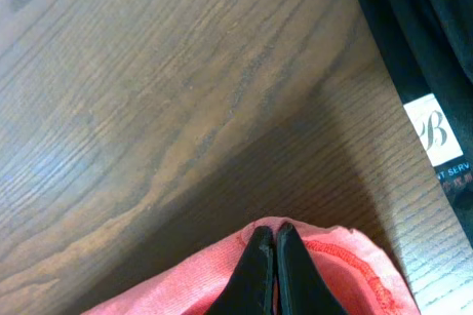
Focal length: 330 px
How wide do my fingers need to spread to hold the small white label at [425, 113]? 16 mm
